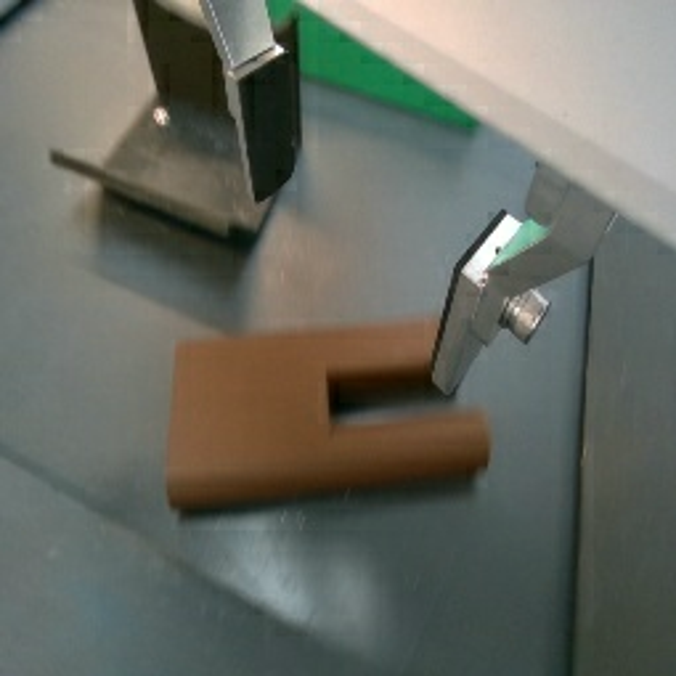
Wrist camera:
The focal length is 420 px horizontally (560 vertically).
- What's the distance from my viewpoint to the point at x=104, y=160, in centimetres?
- 28.4 centimetres
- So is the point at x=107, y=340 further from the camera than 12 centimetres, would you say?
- yes
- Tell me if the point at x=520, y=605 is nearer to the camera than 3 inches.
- no
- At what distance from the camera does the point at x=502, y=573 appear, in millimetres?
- 194 millimetres
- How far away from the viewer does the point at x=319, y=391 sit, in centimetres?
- 20.2 centimetres
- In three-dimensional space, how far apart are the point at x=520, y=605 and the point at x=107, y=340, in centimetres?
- 24.0 centimetres
